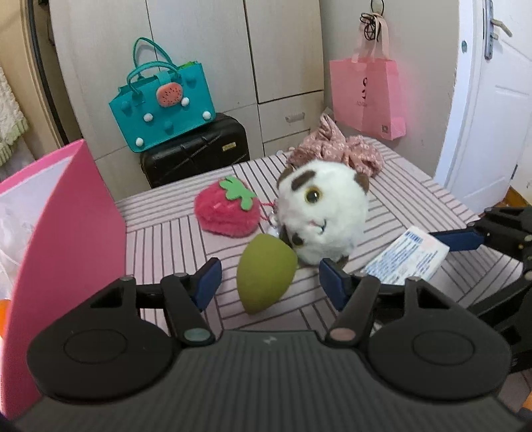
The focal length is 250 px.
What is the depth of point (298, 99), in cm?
104.4
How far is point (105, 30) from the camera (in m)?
0.533
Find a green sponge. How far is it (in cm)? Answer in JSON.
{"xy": [265, 271], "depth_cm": 15.8}
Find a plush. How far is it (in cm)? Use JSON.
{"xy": [325, 212], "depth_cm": 15.2}
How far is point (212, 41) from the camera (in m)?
0.743
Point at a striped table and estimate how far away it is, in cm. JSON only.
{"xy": [160, 238], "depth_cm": 23.0}
